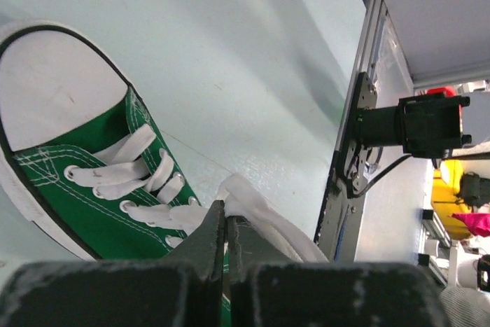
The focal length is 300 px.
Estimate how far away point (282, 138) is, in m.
0.36
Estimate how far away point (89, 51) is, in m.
0.16
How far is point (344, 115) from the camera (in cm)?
47.4
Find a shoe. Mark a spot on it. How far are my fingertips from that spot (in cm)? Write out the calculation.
Where the fingertips would meet: at (226, 204), depth ≈ 14.9 cm
Shoe: at (84, 166), depth ≈ 15.7 cm
Ahead = object depth − fingertip depth = 15.7 − 14.9 = 0.8 cm
Right of the fingertips ≈ -7.5 cm
Down from the fingertips ≈ -1.9 cm
Straight-line distance = √(ahead² + right² + down²) = √(0.8² + (-7.5)² + (-1.9)²) = 7.8 cm
